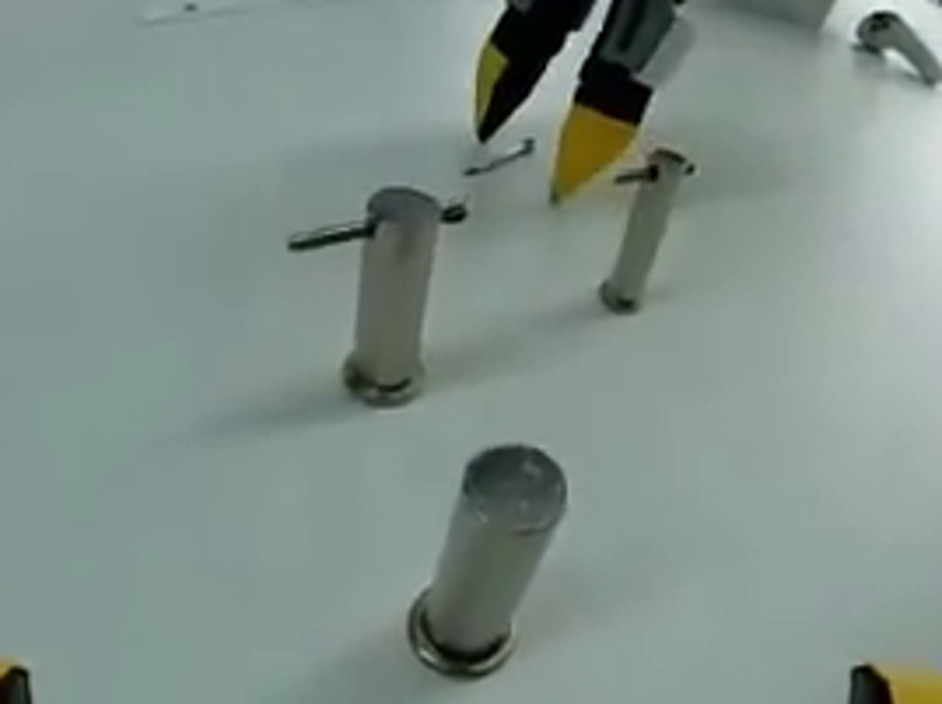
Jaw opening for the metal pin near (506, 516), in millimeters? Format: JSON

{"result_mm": 18}

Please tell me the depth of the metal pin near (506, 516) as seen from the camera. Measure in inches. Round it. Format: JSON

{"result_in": 5}

